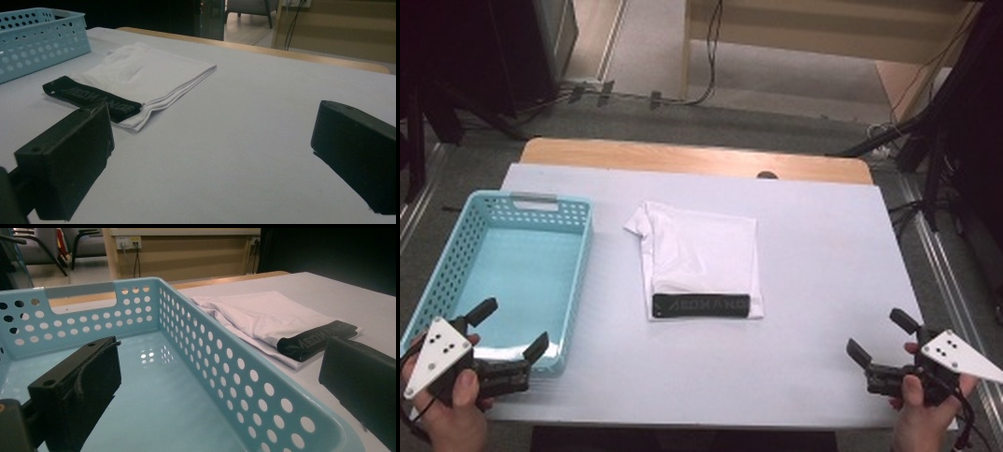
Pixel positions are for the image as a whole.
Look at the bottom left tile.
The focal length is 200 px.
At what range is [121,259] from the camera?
1464mm

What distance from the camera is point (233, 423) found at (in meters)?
0.181

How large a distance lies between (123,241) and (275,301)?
132.5 centimetres

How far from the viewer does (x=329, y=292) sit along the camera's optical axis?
0.542 m

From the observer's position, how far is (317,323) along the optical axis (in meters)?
0.372

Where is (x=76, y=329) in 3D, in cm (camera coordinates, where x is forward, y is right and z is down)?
(27.4, -16.6, -1.5)

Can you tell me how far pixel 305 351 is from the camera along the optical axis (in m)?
0.273

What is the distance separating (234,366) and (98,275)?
10.461ft

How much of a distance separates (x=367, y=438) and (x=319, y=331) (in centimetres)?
17.7

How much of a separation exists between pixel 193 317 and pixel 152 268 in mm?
1509

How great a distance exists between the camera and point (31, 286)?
5.149 ft

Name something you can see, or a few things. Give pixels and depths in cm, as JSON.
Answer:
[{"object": "garment", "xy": [266, 316], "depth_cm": 39.1}, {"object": "basket wall", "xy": [224, 363], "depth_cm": 17.8}]

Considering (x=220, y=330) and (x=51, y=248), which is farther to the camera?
(x=51, y=248)

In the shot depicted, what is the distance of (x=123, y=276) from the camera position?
1527mm

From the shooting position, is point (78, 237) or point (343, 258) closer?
point (343, 258)

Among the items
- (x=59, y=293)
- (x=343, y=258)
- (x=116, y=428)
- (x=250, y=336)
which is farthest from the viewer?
(x=343, y=258)

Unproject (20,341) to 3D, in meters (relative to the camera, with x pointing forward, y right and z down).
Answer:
(0.248, -0.219, 0.001)

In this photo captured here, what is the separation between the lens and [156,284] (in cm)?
29.7
